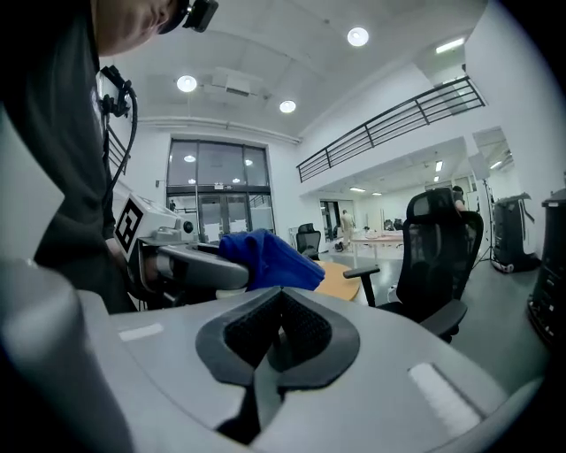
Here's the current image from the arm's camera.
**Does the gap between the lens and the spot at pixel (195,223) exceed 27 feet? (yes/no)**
no

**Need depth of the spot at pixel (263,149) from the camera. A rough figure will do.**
around 17 feet

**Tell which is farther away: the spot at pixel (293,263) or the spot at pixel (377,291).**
the spot at pixel (377,291)

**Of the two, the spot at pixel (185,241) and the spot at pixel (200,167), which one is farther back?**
the spot at pixel (200,167)

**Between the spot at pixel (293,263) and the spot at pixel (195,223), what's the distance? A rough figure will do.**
around 14 feet

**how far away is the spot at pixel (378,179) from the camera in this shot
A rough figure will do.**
around 13 feet

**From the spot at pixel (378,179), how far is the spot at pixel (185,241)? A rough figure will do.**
around 18 feet

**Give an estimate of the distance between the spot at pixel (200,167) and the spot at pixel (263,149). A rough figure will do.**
around 8 feet

